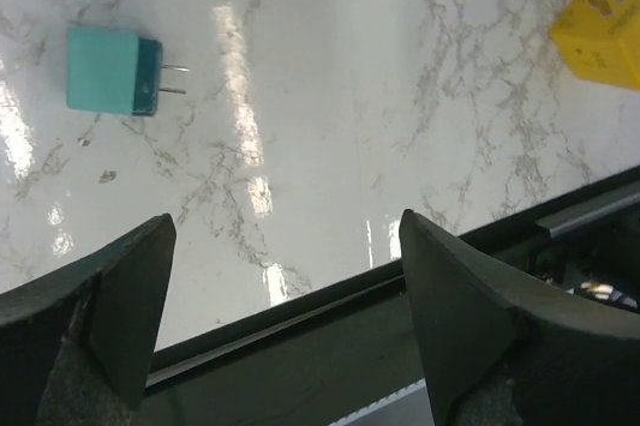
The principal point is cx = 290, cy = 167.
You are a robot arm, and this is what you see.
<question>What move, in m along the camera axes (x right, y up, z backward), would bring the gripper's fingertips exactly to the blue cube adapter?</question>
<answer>-0.086, 0.070, -0.084</answer>
